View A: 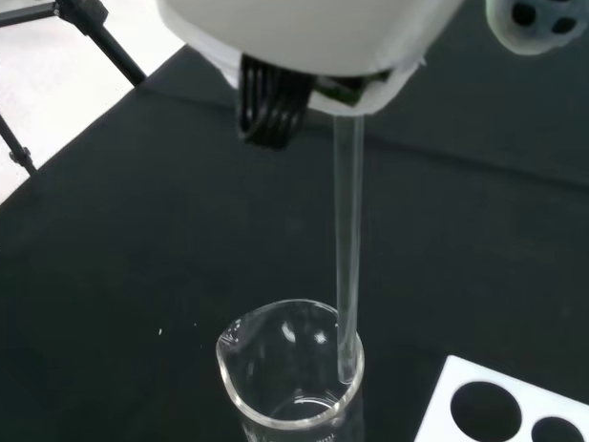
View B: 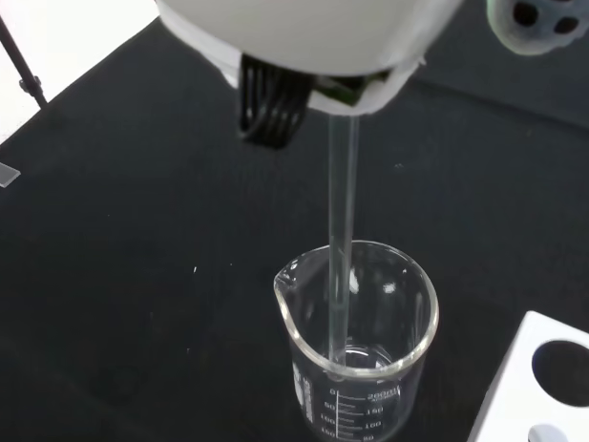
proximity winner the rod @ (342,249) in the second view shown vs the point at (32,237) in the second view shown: rod @ (342,249) in the second view shown
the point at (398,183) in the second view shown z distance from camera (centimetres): 42.9
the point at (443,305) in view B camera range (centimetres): 36.1
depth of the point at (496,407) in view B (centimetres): 23.2
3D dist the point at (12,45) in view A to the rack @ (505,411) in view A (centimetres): 246.3
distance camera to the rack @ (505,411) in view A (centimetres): 25.9
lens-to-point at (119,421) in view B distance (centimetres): 32.5
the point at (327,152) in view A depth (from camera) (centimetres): 52.8
